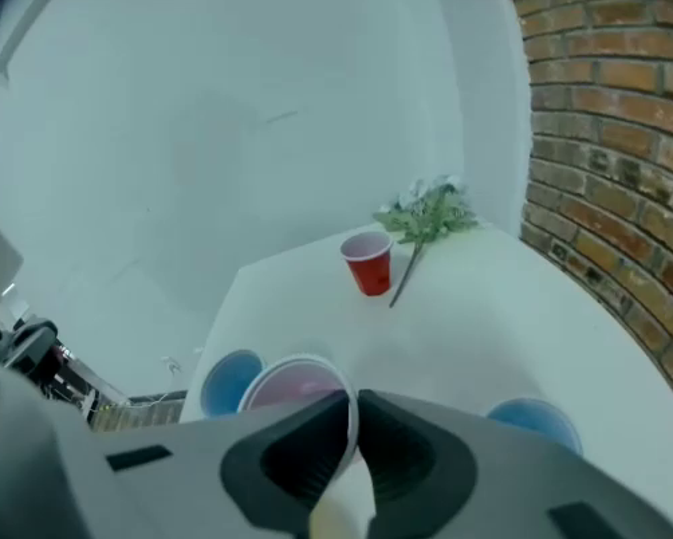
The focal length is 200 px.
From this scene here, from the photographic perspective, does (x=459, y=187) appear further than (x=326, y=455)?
Yes

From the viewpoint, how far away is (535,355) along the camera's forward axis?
0.140 metres

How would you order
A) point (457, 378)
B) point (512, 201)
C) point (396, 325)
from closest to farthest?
point (457, 378)
point (396, 325)
point (512, 201)

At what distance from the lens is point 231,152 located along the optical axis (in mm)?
472

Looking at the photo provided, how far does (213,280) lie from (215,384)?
0.592 m

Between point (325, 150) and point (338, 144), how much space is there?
3.8 centimetres

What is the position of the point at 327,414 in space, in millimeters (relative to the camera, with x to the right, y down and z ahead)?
(-5, 64, 77)

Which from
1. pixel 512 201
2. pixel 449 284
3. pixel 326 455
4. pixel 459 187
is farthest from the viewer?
pixel 512 201

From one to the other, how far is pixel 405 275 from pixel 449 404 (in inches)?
7.39

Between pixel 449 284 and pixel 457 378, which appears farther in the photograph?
pixel 449 284

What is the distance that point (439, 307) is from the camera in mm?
237

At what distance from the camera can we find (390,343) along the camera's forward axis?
0.219m

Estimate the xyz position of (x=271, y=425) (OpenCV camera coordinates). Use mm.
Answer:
(-25, 57, 61)

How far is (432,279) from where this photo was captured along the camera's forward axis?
0.281 meters

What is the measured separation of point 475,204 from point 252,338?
0.573 meters

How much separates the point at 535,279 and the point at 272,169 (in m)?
0.603

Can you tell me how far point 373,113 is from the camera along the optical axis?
44.7 centimetres

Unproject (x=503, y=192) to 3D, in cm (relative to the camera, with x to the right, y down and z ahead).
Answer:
(42.5, -21.2, 41.4)

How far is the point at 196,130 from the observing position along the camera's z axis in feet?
1.410

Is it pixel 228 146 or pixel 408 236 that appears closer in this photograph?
pixel 408 236

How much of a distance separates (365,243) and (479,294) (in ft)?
0.579

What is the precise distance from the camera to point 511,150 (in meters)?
0.357

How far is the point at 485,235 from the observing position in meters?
0.327
